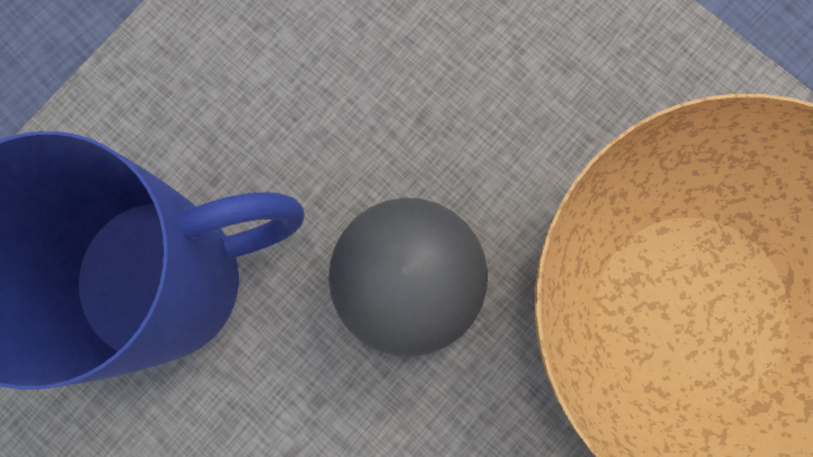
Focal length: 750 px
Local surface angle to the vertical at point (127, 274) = 90°
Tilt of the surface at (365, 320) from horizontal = 50°
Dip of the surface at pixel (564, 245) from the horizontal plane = 60°
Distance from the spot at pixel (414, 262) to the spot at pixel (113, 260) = 0.154m
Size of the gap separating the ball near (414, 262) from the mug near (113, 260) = 0.016m
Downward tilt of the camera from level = 82°
